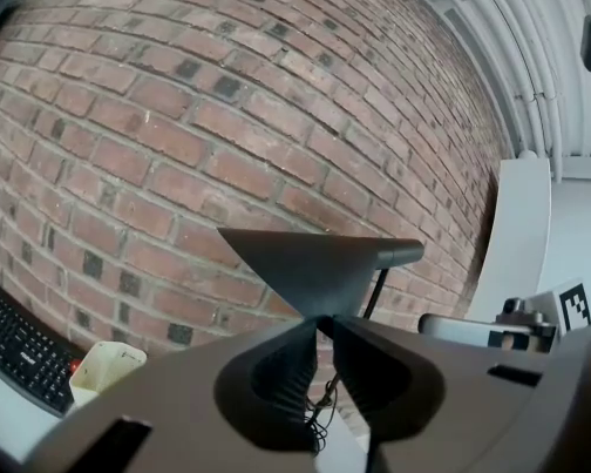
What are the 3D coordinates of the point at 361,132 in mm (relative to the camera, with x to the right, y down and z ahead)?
(131, -217, 315)

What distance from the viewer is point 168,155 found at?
227mm

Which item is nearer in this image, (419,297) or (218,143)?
(218,143)

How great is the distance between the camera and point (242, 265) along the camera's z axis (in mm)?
287

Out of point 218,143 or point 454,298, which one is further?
point 454,298

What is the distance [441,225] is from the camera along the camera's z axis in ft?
1.47

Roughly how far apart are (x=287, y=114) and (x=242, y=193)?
0.16 meters

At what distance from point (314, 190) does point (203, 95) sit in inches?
9.59

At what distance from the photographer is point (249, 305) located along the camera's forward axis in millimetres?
299

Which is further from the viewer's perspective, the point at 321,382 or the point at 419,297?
the point at 419,297

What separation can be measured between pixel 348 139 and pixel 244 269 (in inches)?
12.11

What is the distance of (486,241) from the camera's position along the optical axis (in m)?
0.63

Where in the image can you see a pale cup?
[106, 365]

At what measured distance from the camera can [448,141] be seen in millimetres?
414

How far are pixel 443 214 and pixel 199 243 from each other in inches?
25.52

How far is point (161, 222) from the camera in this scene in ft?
0.78

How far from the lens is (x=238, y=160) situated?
0.26 metres

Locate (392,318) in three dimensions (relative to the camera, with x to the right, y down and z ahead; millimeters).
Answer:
(267, 236, 428)
